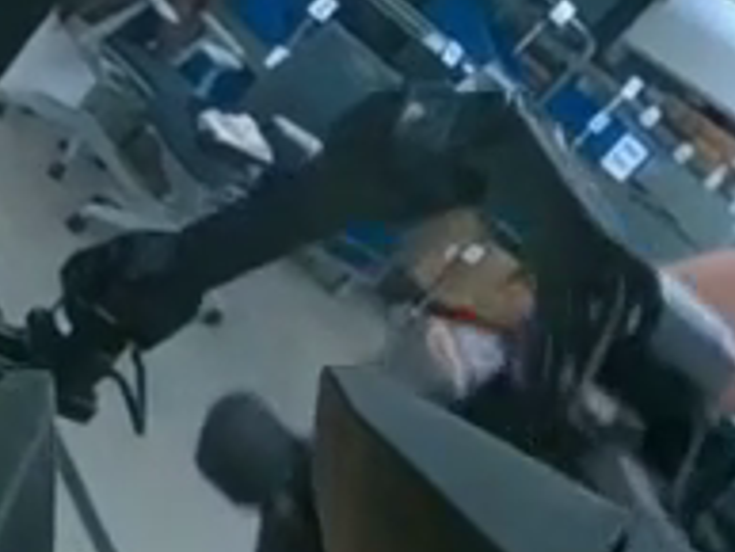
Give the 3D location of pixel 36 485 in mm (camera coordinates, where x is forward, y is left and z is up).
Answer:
(86, 23, -15)

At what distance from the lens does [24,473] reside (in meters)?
0.08

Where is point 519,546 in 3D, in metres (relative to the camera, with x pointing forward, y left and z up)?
(0.076, -0.008, -0.015)

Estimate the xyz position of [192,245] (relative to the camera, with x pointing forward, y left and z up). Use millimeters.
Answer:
(904, 129, 22)

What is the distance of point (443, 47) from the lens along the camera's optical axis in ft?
17.89

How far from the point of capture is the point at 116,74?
4641 mm

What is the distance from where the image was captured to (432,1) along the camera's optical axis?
5.42m

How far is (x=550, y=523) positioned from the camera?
0.260ft

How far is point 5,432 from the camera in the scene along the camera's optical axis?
8.7cm

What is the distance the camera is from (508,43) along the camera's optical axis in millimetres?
5595

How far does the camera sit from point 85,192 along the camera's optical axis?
445.2 cm

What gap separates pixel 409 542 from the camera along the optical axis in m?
0.09

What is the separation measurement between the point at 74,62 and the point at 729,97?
275.8 cm
